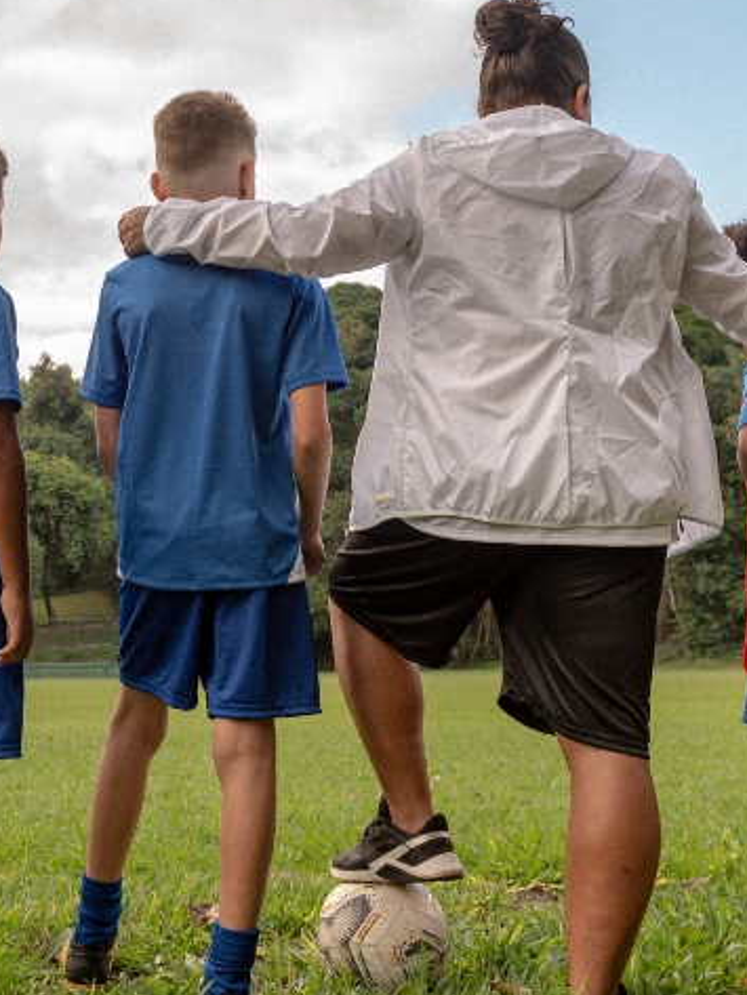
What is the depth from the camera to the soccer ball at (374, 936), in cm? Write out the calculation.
Opposite edges: (316, 936), (449, 936)
Actual size across the line of sight: about 31.6 cm
Size in pixels = 449 - 316 = 133 px
Focal length: about 1450 px
Depth = focal length * actual size / size in pixels = 1450 * 31.6 / 133 = 344.5 cm
